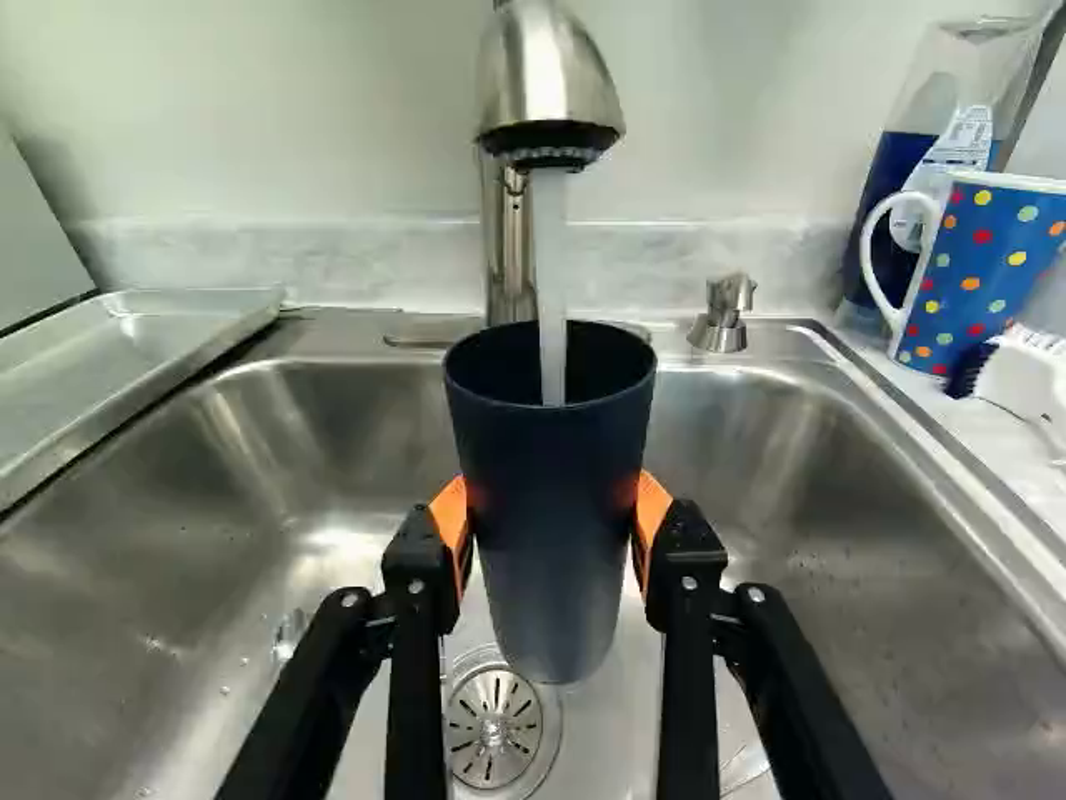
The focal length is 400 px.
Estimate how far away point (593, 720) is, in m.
0.31
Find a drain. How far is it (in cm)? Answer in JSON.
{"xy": [495, 729], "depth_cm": 30.2}
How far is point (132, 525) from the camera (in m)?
0.28
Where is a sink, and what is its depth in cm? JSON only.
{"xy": [217, 499], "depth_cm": 34.7}
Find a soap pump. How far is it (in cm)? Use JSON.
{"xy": [725, 314], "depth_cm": 35.5}
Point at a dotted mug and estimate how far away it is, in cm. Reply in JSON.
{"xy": [981, 265], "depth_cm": 27.2}
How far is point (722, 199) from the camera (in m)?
0.40
